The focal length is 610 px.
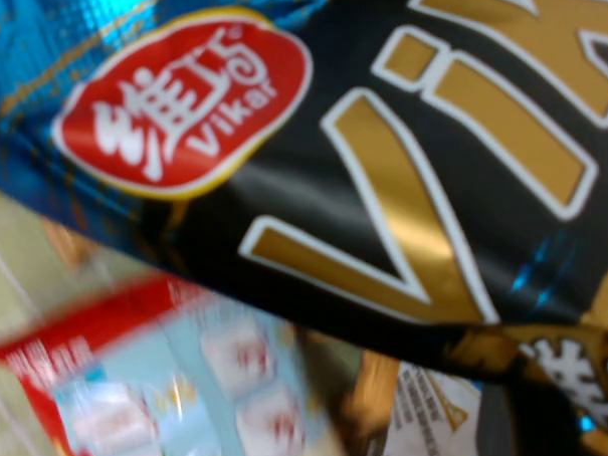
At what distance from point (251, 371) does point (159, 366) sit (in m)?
0.049

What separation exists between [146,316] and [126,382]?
0.034 meters

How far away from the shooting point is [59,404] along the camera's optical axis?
0.285 metres

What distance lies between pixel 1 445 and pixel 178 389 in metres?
0.108

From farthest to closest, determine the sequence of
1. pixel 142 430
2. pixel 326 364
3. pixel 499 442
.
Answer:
pixel 326 364
pixel 142 430
pixel 499 442

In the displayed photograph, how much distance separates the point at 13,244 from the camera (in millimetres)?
333

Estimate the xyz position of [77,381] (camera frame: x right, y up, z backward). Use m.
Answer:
(-0.107, -0.073, -0.288)

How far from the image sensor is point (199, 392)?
0.982 ft

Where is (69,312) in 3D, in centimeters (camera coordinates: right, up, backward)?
(-12.5, -4.5, -32.6)

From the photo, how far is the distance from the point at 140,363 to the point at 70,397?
0.034 m

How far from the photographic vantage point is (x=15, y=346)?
0.305 metres

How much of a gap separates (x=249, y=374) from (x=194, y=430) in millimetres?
40

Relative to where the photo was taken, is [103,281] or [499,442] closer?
[499,442]

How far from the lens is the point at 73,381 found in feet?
0.943

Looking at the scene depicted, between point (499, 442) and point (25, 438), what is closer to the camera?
point (499, 442)

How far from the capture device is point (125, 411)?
0.949 feet

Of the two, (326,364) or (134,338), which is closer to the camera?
(134,338)

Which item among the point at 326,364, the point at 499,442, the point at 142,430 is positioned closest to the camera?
the point at 499,442

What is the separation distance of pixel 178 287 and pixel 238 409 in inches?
2.83

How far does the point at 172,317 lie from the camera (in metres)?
0.309

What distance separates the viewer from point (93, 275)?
0.344 meters

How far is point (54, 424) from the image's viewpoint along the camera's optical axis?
0.949 ft

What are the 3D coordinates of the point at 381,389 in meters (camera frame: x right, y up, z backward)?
(0.047, -0.099, -0.372)
